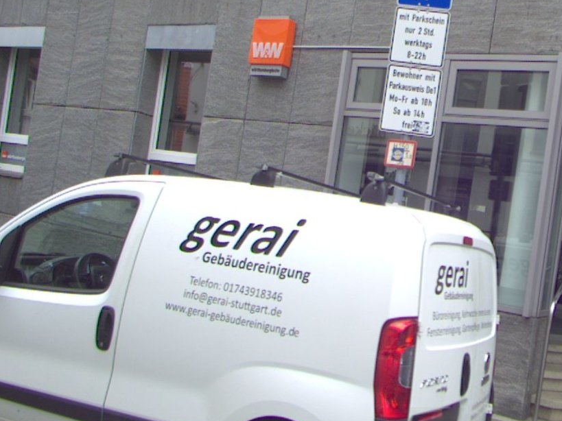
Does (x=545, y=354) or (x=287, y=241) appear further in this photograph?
(x=545, y=354)

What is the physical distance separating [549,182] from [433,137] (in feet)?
3.77

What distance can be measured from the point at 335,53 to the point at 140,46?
279 centimetres

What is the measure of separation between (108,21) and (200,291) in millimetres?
6392

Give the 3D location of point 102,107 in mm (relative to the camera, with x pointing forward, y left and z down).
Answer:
(8867, 2091, -1190)

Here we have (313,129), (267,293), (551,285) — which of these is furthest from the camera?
(313,129)

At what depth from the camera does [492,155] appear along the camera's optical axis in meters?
12.2

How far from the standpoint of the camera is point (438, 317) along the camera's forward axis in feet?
9.89

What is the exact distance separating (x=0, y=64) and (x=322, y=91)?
18.6 ft

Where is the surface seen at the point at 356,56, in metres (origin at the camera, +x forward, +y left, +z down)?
(6.67, -0.75, -1.45)

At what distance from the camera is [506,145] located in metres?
11.9

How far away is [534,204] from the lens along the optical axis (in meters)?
5.65

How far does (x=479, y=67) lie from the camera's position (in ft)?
16.2

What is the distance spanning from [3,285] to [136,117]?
4.67m

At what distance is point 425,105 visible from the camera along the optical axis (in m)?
4.97

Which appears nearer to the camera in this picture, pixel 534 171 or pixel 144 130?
pixel 534 171

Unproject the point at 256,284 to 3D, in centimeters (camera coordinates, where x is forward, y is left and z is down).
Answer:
(321, 10, 33)

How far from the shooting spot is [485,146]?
487 inches

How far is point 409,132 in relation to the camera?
499 cm

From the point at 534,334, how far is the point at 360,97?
9.54ft

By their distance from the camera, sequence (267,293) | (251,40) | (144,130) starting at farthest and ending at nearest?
(144,130), (251,40), (267,293)

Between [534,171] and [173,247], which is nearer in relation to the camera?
[173,247]

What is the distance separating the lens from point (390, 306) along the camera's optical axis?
2855 millimetres
